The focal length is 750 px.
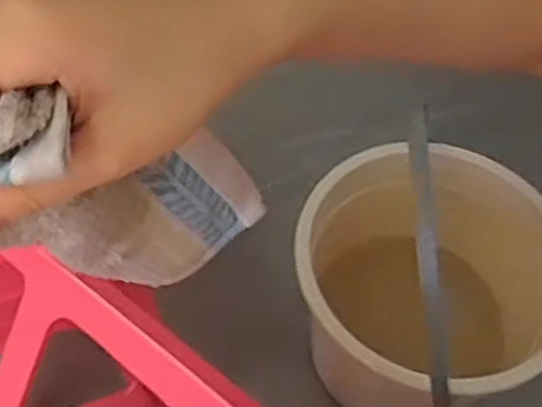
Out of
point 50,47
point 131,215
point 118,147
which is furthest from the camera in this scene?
point 131,215

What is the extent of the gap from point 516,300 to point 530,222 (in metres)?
0.128

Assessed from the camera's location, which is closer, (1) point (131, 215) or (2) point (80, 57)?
(2) point (80, 57)

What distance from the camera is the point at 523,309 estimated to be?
112.5cm

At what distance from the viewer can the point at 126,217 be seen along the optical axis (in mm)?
293

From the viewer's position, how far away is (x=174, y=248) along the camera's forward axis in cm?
32.1

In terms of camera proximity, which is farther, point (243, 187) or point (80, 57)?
point (243, 187)

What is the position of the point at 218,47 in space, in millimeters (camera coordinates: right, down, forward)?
(-16, -49, 231)

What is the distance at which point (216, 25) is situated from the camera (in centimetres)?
23.3

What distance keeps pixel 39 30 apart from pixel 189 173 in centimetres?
11.0

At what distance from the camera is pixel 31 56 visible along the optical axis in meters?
0.194

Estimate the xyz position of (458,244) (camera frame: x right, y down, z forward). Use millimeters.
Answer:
(261, 54, 1091)

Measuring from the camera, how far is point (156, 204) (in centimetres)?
29.8

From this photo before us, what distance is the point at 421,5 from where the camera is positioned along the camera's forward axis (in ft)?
0.984

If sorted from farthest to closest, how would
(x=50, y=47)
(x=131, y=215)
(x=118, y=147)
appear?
(x=131, y=215)
(x=118, y=147)
(x=50, y=47)

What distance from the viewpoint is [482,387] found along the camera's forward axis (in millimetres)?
813

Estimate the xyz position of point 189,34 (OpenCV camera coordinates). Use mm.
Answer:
(-25, -52, 226)

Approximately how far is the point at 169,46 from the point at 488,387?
2.267ft

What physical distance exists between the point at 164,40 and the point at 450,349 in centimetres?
101.3

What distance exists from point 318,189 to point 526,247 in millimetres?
338

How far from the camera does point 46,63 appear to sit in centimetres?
19.6
